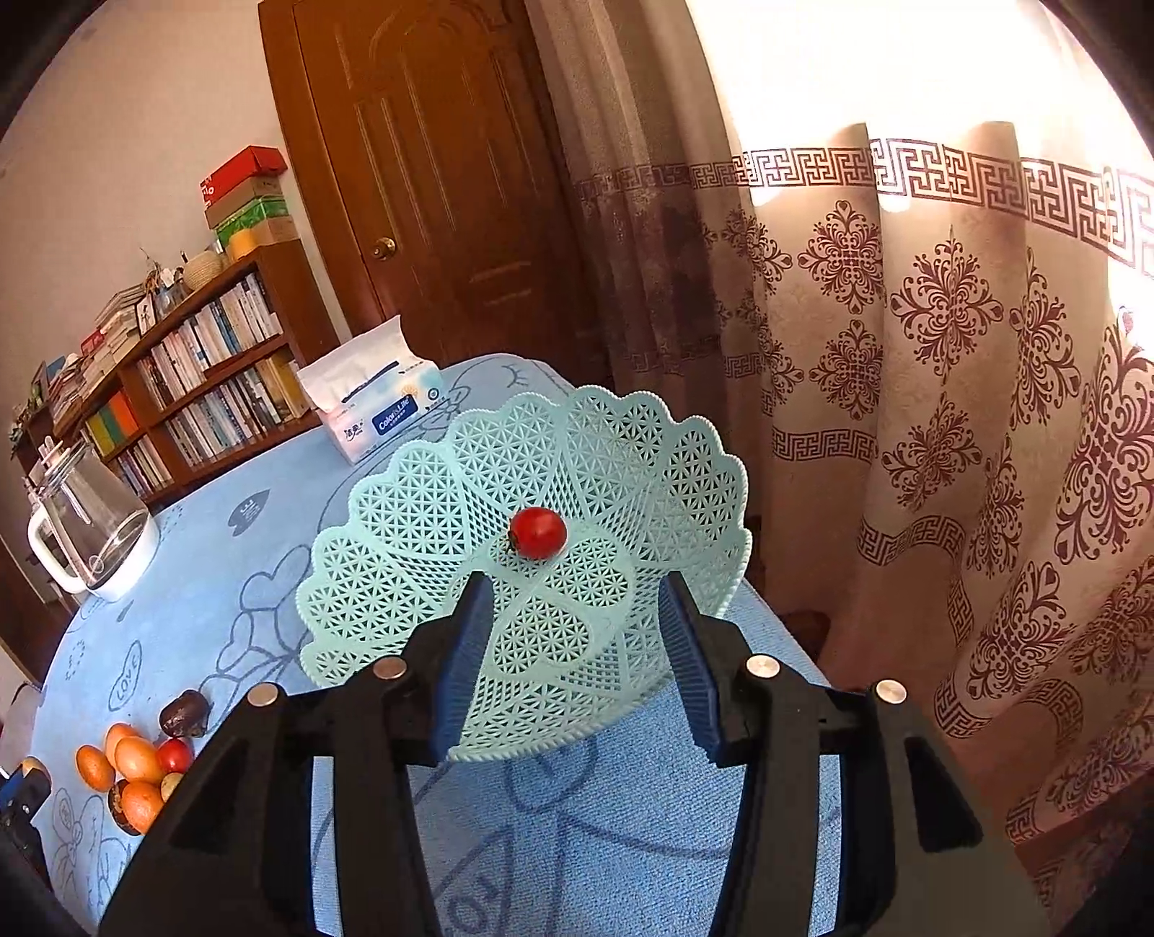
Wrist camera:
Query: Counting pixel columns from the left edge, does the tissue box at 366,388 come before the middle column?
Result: yes
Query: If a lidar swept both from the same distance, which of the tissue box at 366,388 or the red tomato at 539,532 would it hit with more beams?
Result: the tissue box
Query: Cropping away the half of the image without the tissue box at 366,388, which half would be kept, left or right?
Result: left
